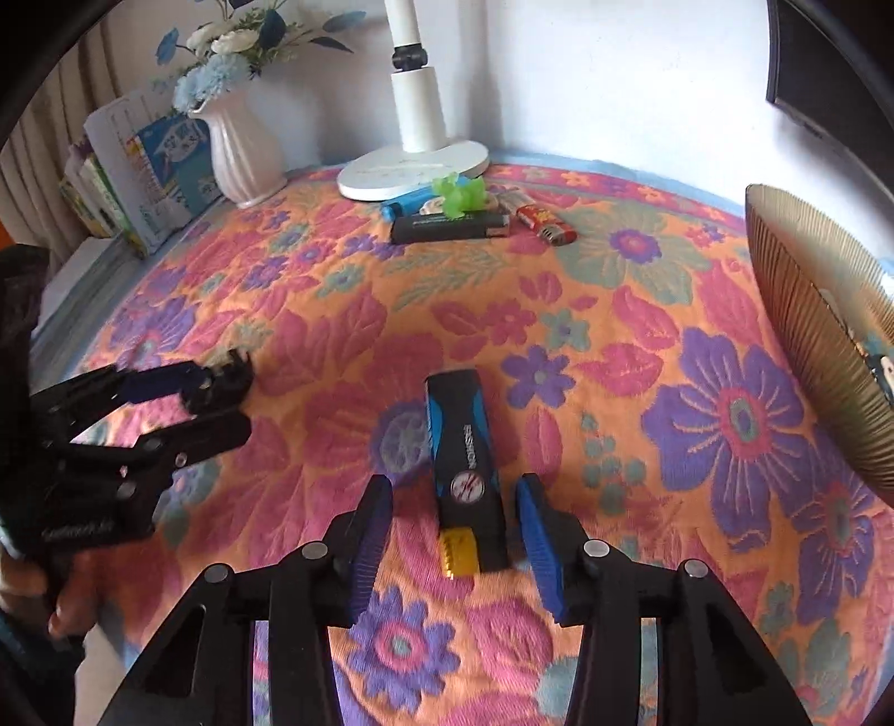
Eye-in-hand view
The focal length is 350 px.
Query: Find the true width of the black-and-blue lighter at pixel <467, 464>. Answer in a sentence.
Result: It measures about 2.1 centimetres.
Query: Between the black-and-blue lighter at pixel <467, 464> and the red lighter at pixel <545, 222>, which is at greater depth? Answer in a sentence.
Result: It's the red lighter.
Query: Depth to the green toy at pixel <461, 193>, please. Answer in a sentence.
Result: Its depth is about 20.1 centimetres.
